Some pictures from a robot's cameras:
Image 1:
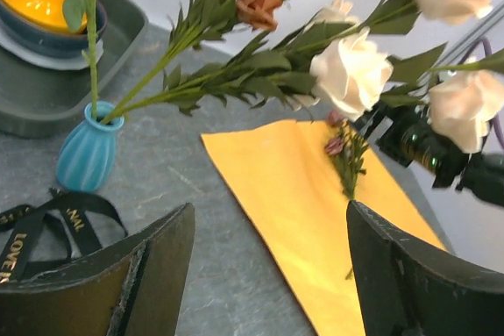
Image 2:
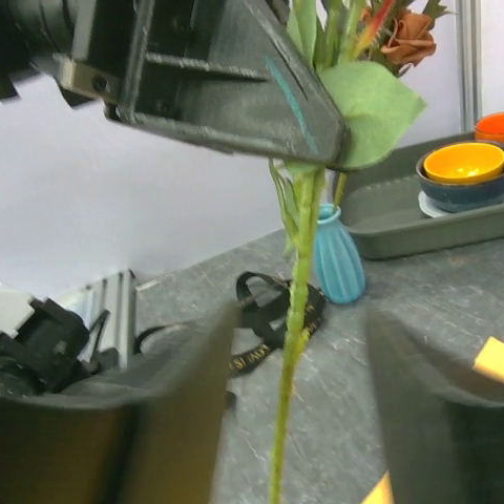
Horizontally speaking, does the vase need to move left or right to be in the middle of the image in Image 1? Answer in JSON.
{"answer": "right"}
